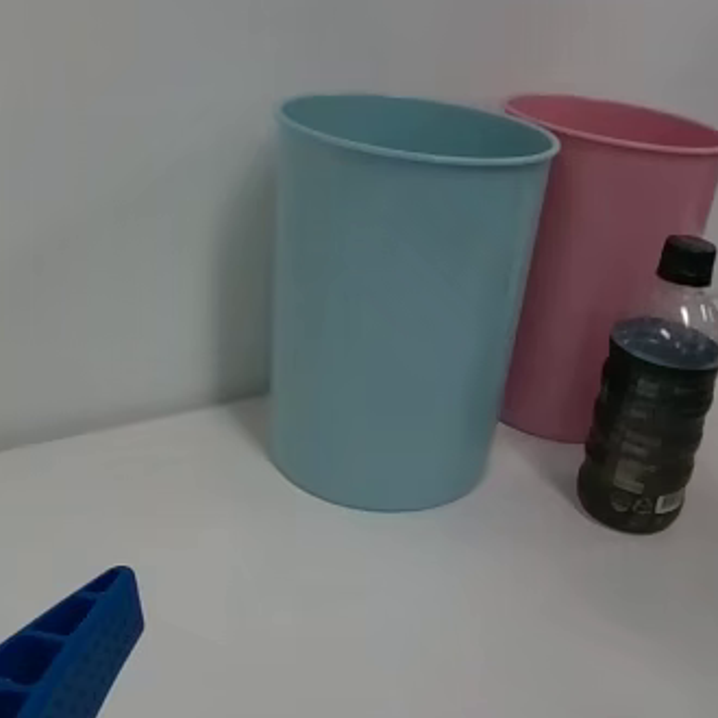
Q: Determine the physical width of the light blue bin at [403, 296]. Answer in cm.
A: 13.8 centimeters
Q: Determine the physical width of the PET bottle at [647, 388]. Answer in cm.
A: 6.4 centimeters
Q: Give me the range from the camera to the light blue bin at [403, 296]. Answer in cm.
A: 44.2 centimeters
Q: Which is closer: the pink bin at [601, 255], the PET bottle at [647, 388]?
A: the PET bottle
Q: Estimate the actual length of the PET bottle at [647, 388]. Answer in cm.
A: 17.9 centimeters
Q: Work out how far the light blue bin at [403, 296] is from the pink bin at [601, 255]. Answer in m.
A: 0.163 meters
